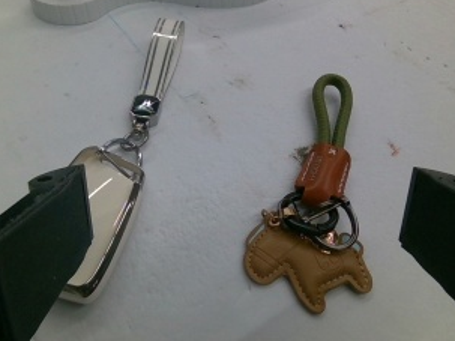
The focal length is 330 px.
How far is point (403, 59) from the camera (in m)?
0.261
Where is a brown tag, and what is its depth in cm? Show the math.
Pixel: (320, 182)
Edge pixels: (300, 169), (343, 182)
Span in the image = sqrt((343 - 300)**2 + (182 - 169)**2) = 45 px
Real span ~ 2.2 cm
Distance = focal length * real span / span in the image = 330 * 2.2 / 45 = 16.1 cm
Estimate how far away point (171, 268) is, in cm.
14.5
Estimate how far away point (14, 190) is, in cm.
16.1
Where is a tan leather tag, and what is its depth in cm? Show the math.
Pixel: (283, 254)
Edge pixels: (249, 246), (369, 289)
Span in the image = sqrt((369 - 249)**2 + (289 - 246)**2) = 127 px
Real span ~ 5.6 cm
Distance = focal length * real span / span in the image = 330 * 5.6 / 127 = 14.6 cm
